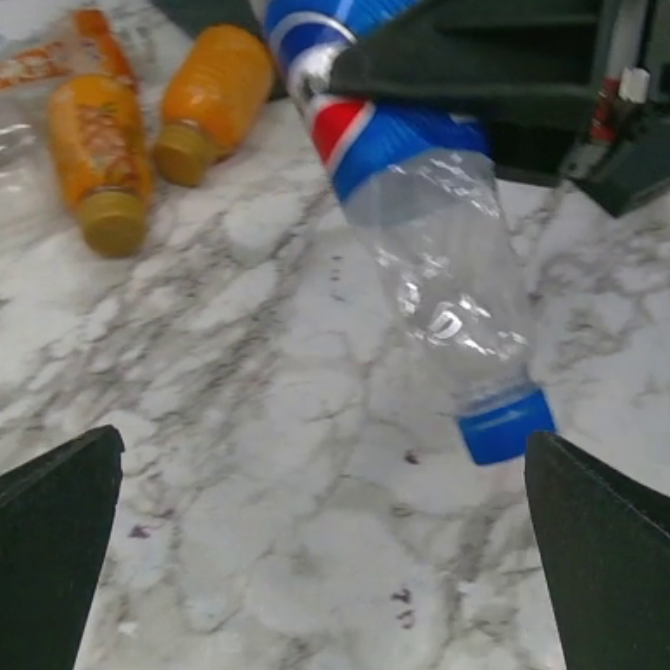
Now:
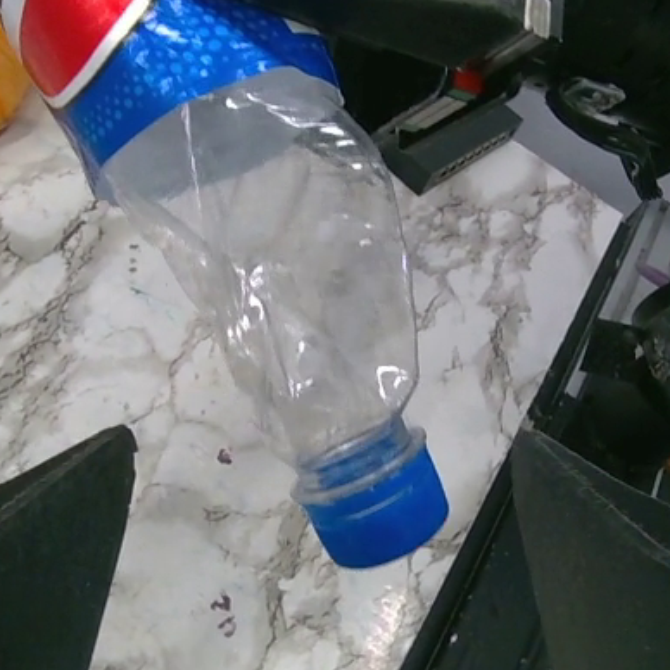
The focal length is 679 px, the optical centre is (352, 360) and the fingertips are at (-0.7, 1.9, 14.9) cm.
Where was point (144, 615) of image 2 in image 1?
[329, 596]
